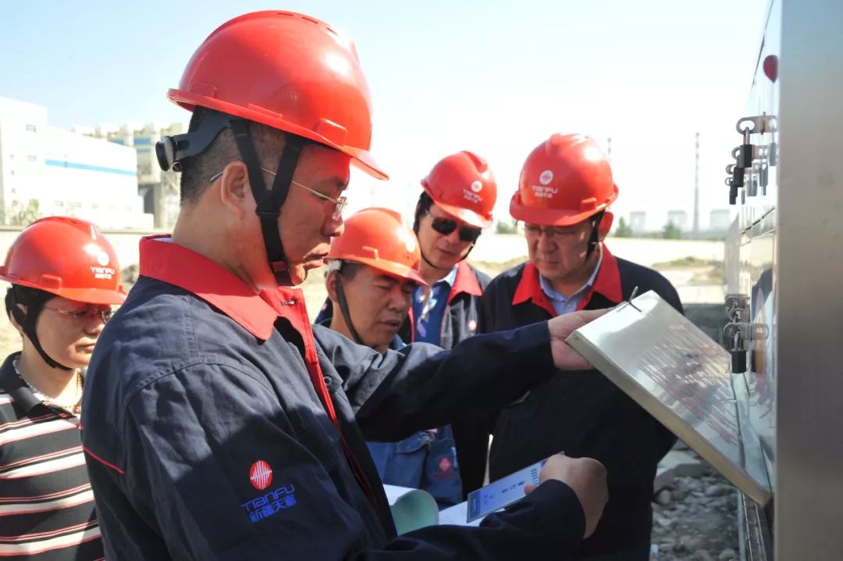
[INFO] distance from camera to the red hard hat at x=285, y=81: 1.3m
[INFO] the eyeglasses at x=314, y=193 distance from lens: 1.3m
